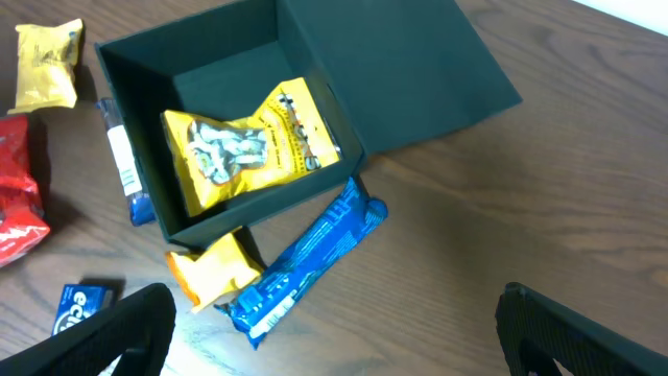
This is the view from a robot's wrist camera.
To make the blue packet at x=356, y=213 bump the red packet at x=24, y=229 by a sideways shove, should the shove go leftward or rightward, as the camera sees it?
leftward
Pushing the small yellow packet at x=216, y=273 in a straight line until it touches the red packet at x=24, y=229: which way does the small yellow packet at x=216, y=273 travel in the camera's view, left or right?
left
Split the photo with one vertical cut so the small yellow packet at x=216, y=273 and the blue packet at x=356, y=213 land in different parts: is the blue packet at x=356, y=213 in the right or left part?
right
